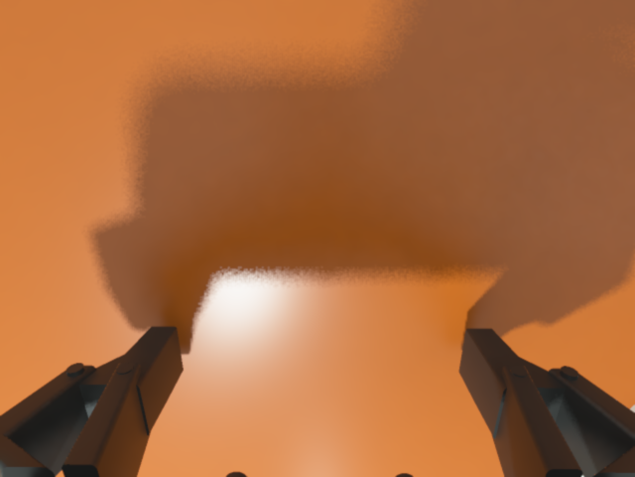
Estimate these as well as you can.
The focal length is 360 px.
| offset from gripper axis to point (302,465) | left: 0.9 centimeters / down: 7.6 centimeters |
| offset from gripper axis to point (557,360) | right: 9.7 centimeters / down: 1.1 centimeters |
| offset from gripper axis to point (234,398) | left: 3.7 centimeters / down: 3.1 centimeters |
| forward gap from the jaw tips along the gripper's axis to point (302,465) | 1.1 centimeters |
